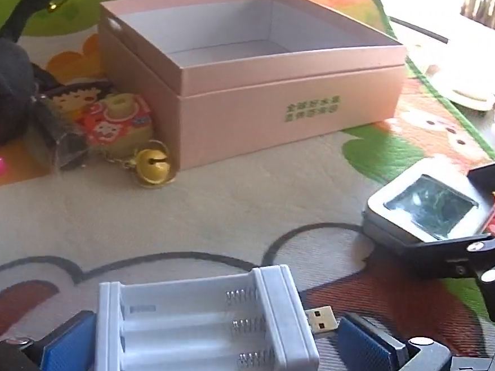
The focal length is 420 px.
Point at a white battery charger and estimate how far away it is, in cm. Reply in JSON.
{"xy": [203, 338], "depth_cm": 14.7}
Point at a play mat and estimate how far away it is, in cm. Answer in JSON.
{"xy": [160, 210], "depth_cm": 23.4}
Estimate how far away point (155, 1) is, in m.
0.366
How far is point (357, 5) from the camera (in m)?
0.512
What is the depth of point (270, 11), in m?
0.431
